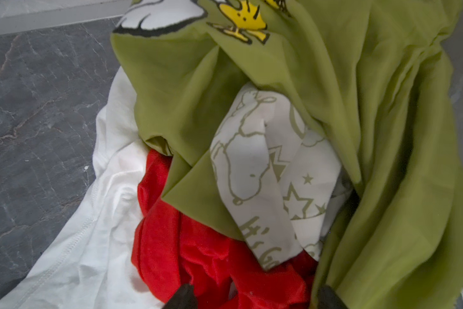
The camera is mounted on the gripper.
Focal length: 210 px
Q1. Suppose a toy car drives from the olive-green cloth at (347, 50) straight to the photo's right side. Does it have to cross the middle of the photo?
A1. no

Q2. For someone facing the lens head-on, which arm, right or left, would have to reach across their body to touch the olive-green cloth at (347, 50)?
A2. right

